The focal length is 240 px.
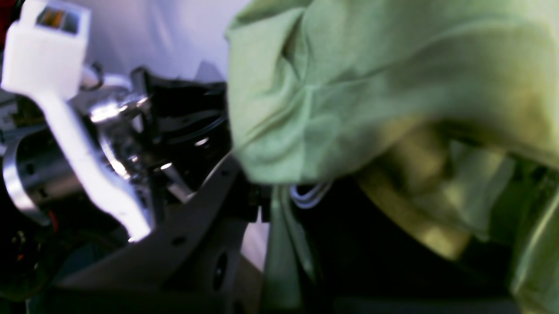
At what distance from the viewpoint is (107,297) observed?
0.038 metres

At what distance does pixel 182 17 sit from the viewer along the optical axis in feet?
0.721

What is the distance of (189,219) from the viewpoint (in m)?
0.064

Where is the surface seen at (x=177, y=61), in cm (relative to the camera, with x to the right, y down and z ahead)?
(-10.3, -9.7, 24.0)

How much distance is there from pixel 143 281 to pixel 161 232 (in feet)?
0.051

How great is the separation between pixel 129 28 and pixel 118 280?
320mm

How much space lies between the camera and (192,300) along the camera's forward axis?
0.038 meters

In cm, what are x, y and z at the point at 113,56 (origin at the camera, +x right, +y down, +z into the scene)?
(-21.8, -13.2, 31.1)

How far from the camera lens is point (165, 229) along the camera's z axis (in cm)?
6.1

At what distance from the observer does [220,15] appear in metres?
0.195

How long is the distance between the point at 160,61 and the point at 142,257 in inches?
10.22

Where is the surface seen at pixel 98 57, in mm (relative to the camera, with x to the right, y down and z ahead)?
(-257, -141, 336)

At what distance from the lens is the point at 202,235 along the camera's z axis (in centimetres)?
5.8

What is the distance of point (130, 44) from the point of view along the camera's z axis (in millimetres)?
281

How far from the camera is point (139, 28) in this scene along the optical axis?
264 millimetres
